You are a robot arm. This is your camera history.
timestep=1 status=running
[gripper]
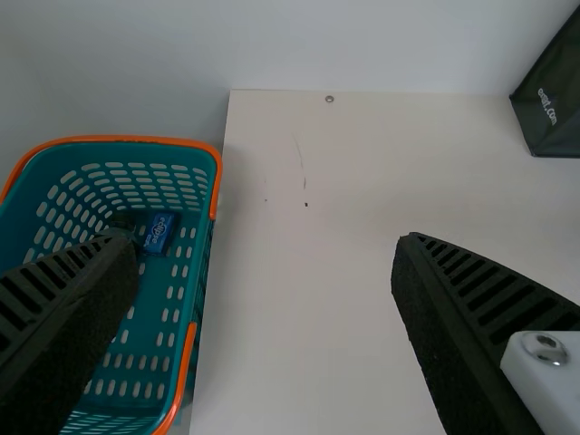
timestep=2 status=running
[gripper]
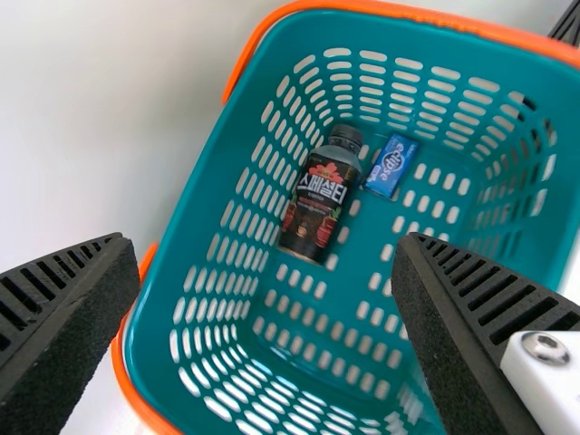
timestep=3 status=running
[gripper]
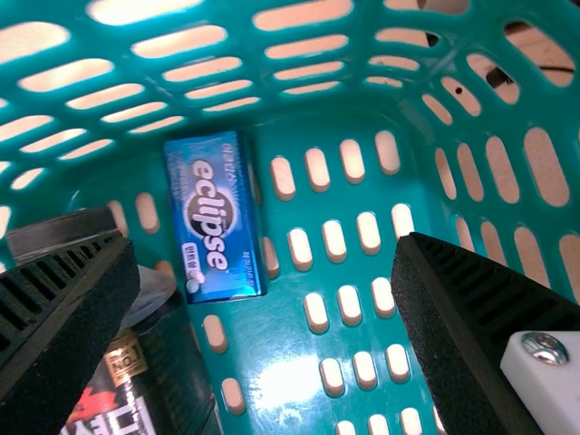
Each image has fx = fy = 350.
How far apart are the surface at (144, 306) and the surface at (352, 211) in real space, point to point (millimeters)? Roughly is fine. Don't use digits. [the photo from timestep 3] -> one hundred seven millimetres
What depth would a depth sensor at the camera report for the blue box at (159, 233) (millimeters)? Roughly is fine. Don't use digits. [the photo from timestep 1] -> six hundred thirteen millimetres
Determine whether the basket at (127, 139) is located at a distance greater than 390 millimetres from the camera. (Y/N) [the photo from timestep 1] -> Y
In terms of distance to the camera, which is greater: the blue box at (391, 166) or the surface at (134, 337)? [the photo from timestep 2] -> the blue box at (391, 166)
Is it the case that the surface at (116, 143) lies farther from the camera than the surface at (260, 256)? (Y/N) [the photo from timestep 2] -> N
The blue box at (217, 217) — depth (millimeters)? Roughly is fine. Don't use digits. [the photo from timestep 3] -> one hundred sixty-three millimetres
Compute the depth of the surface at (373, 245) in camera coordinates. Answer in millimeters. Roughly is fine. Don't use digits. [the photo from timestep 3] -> one hundred eighty-three millimetres
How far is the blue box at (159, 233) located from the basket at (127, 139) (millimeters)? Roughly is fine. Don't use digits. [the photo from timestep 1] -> one hundred eighty-six millimetres
